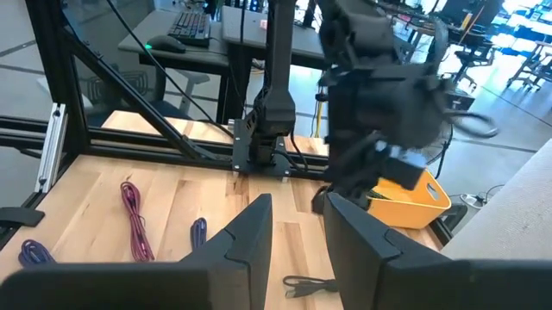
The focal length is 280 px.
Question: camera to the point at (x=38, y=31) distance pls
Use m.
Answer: 0.407m

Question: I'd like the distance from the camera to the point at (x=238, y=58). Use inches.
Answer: 38.4in

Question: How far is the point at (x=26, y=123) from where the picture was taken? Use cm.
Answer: 54.6cm

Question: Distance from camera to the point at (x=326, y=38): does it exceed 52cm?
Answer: no

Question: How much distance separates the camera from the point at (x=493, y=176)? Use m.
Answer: 2.629m

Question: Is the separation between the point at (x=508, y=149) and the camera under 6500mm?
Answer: yes

